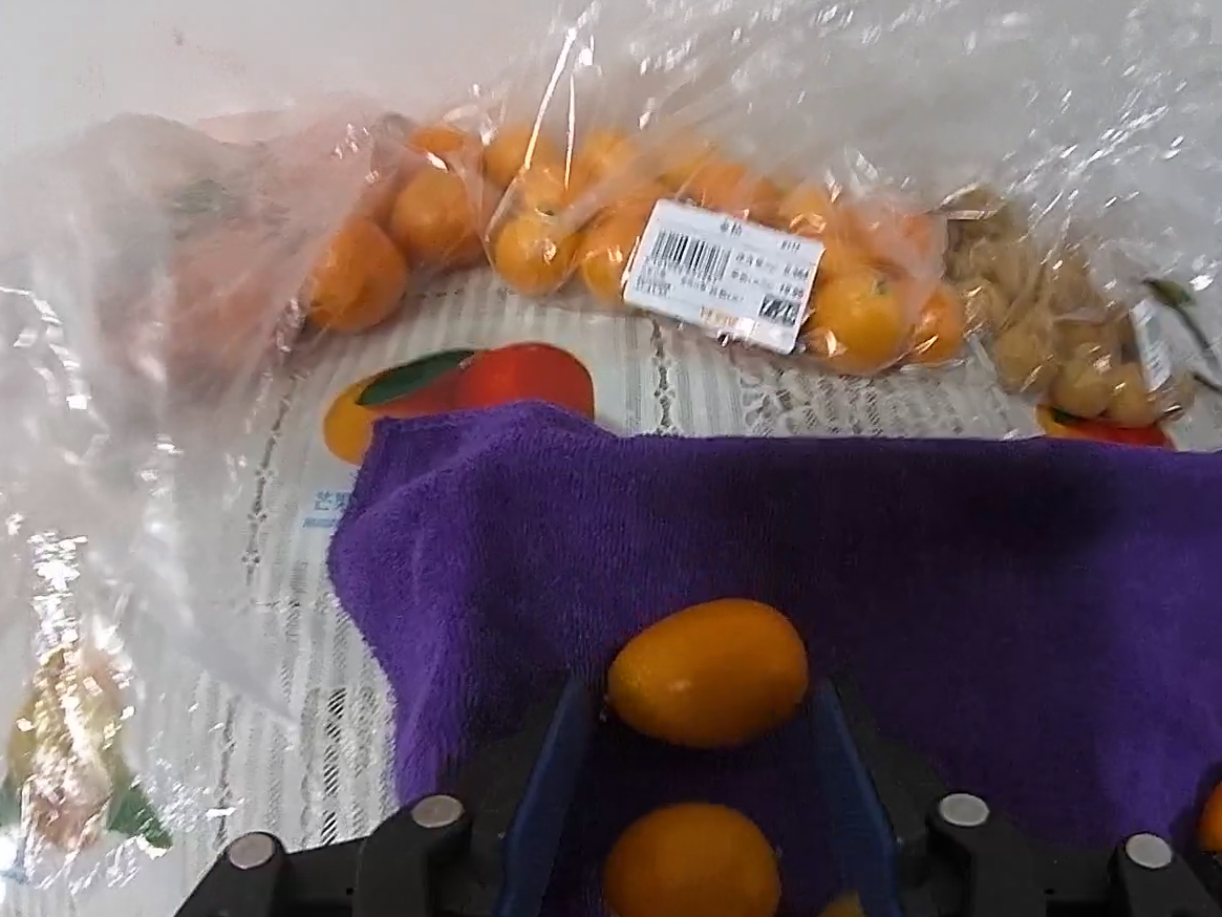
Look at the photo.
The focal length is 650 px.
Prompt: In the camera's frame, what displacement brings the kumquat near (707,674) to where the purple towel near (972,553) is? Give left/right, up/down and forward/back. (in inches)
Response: 3.0 inches right / 0.8 inches up / 2.1 inches forward

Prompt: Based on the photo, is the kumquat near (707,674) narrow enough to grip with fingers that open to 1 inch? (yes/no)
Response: No

